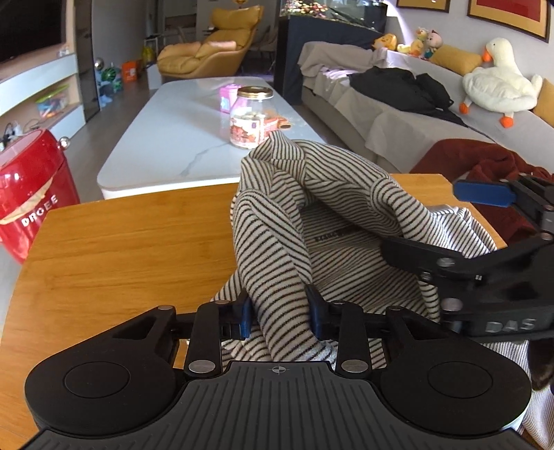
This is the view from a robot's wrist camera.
- How much farther off is the point at (232, 178) than the point at (208, 326)?
- My estimate is 445 millimetres.
- I'm checking: the point at (350, 157) further than 400 millimetres from the camera? Return a boolean.
- False
- What's the camera's distance to the point at (85, 74)?
- Maybe 1720 millimetres.
- Which is nearest the camera out of the point at (244, 29) and the point at (136, 183)?
- That's the point at (136, 183).
